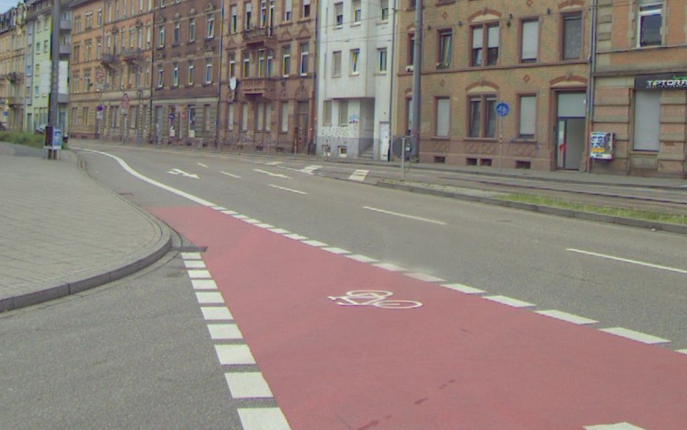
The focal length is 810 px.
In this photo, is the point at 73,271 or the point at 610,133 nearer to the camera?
the point at 73,271

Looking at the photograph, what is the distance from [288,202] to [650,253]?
7.17 meters

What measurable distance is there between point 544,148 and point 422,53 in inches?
355

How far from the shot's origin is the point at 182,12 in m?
65.6

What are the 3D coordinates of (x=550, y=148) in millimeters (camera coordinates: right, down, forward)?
(8840, -2854, 37561)

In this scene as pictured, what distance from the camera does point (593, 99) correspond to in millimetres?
35462

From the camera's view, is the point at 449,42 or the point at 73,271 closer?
the point at 73,271

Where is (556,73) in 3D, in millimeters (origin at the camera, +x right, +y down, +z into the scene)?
(9039, -5939, 36757)

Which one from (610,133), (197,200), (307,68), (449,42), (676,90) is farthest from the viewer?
(307,68)

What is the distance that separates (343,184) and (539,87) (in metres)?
19.1

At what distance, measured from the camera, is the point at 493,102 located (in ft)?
119

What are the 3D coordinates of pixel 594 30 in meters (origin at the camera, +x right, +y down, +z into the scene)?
(10.16, -7.36, 35.07)

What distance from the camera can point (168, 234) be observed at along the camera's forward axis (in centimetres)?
1163

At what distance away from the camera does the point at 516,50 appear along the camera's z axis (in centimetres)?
3857

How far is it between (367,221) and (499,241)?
2.55 meters

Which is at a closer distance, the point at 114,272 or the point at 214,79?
the point at 114,272

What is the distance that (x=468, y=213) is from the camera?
15.3 m

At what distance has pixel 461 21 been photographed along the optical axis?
40933 mm

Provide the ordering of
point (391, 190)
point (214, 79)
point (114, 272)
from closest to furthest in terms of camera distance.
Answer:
point (114, 272)
point (391, 190)
point (214, 79)

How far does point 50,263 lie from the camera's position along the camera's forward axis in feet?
27.4

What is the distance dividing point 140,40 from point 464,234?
6518 centimetres

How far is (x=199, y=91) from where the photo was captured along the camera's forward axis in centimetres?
6332

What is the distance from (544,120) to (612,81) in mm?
3597
